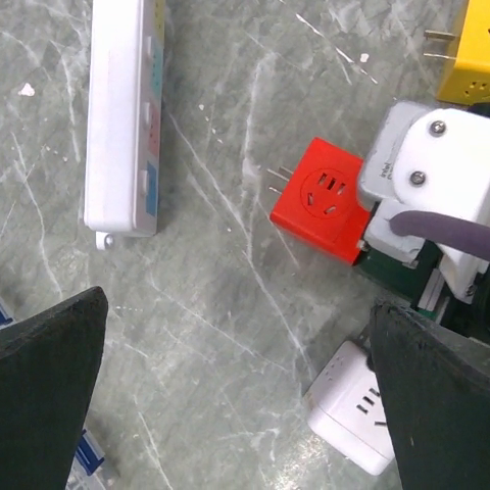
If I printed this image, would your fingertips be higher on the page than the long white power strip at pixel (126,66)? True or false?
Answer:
False.
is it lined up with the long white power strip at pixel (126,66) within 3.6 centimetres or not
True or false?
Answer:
False.
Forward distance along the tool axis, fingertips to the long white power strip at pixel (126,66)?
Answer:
It's 16.2 centimetres.
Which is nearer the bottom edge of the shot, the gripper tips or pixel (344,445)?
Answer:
Pixel (344,445) is nearer the bottom of the shot than the gripper tips.
